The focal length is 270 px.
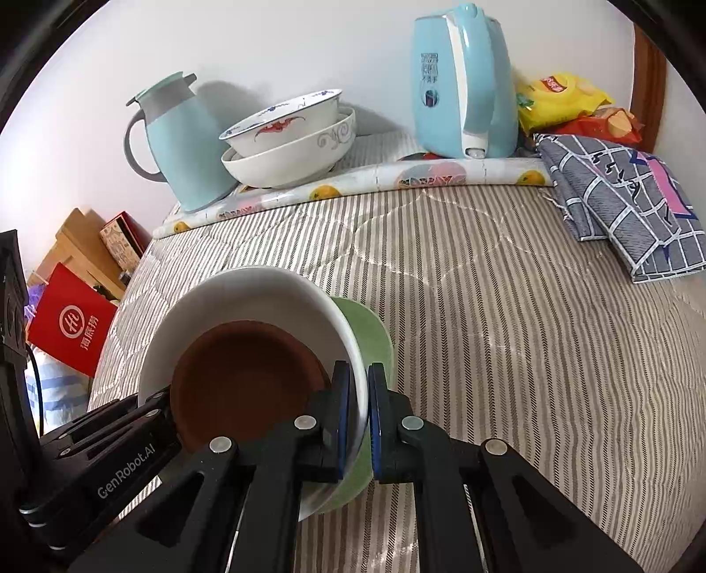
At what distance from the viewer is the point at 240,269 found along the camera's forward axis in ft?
0.41

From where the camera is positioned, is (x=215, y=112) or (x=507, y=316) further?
(x=215, y=112)

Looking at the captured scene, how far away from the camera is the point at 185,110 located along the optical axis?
0.26 metres

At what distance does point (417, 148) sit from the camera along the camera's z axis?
340mm

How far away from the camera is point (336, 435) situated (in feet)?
0.24

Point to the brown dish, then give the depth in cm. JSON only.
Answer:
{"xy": [242, 378], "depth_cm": 11.4}

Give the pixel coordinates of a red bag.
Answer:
(71, 326)

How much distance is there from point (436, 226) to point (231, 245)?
0.24 metres

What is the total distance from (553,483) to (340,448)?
0.525ft

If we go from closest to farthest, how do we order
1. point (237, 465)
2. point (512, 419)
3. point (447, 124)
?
point (237, 465)
point (512, 419)
point (447, 124)

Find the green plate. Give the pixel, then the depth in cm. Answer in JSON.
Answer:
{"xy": [375, 339], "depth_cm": 15.6}

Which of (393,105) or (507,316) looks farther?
(393,105)

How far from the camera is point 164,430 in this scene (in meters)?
0.08

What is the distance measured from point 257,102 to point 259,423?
18.79 inches

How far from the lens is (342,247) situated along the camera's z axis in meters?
0.26

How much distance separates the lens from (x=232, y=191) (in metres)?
0.39

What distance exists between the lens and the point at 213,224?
0.35m

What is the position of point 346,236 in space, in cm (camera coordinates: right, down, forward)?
(-1.3, -6.6, 26.8)

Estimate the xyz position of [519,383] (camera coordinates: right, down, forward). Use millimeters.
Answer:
(111, 57, 159)

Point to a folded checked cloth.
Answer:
(626,203)

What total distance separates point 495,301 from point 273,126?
0.923 ft
